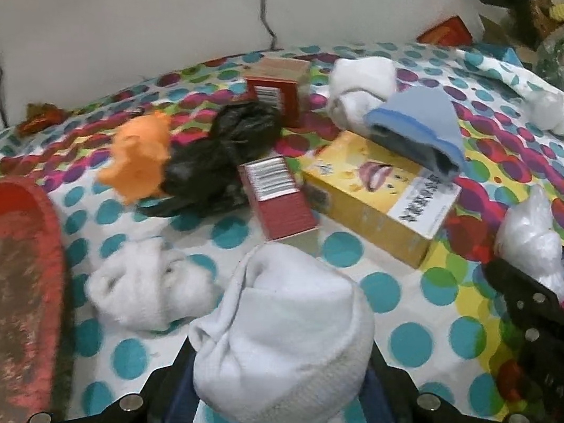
> Check whether the width of the white sock @ 286,346 is under 3cm. Answer in JSON.
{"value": false}
> Estimate how far from the lens the bench @ 413,340 is. In centimetres, please. Answer in JSON.
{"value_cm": 15.6}
